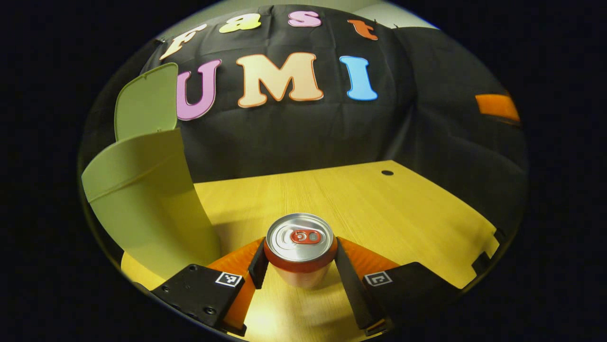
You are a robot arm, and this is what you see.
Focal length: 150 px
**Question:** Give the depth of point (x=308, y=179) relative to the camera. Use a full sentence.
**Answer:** The estimated depth of point (x=308, y=179) from the camera is 23.9 inches.

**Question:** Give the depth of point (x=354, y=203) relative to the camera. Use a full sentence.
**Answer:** The estimated depth of point (x=354, y=203) from the camera is 17.9 inches.

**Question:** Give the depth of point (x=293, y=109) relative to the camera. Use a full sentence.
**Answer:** The estimated depth of point (x=293, y=109) from the camera is 22.1 inches.

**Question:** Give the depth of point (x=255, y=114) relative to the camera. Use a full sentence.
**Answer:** The estimated depth of point (x=255, y=114) from the camera is 21.4 inches.

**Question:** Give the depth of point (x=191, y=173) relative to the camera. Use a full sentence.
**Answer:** The estimated depth of point (x=191, y=173) from the camera is 24.4 inches.

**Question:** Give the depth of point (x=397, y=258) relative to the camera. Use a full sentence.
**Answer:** The estimated depth of point (x=397, y=258) from the camera is 9.5 inches.

